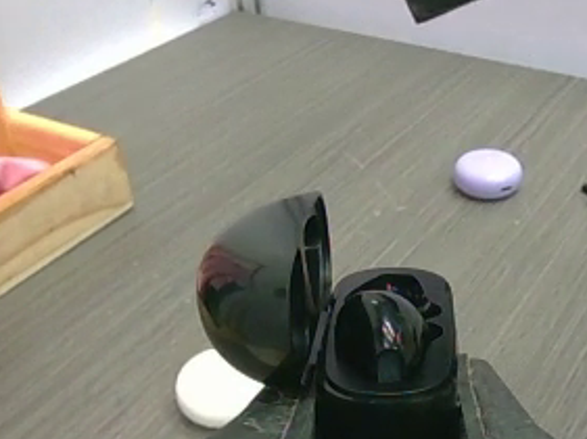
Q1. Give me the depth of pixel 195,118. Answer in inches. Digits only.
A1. 28.8

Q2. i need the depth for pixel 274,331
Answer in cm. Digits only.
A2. 11.1

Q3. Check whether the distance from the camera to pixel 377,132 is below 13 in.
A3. No.

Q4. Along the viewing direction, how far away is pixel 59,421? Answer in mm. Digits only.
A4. 428

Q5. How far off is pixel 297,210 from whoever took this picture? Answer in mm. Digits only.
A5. 131

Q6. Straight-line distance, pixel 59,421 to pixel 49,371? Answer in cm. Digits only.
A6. 4.2

